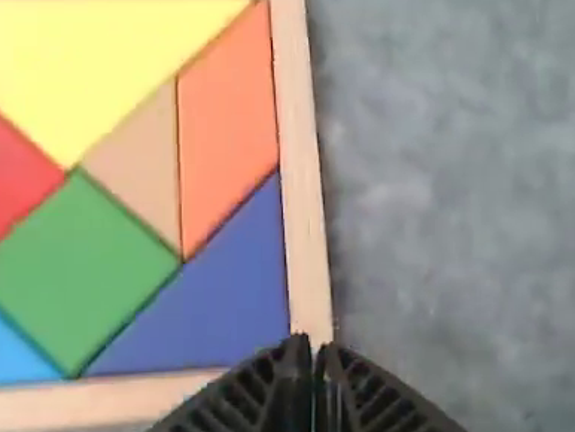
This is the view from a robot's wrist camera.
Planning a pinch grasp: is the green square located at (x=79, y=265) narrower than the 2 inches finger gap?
Yes.

